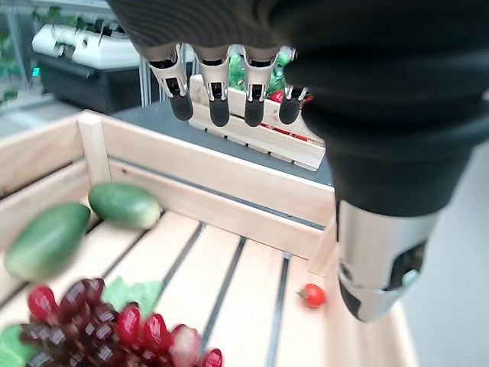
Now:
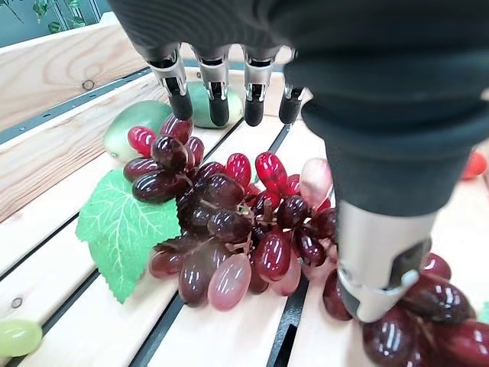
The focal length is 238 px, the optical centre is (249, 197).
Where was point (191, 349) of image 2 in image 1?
out of view
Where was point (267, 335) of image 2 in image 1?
out of view
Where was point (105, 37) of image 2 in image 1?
[27, 148]
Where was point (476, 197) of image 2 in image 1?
[321, 326]
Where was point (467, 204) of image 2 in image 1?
[314, 333]
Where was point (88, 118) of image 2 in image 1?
out of view
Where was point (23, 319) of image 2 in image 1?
out of view
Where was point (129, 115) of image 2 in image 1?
[39, 226]
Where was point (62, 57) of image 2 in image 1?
out of view
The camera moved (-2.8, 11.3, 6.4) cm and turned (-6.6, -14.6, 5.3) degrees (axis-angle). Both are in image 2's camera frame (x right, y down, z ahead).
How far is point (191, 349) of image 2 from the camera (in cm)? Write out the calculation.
In image 1: out of view, so can't triangulate
Depth by eye ≈ 14.7 cm
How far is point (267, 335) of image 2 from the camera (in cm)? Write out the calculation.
In image 1: out of view, so can't triangulate
Depth by eye ≈ 14.8 cm
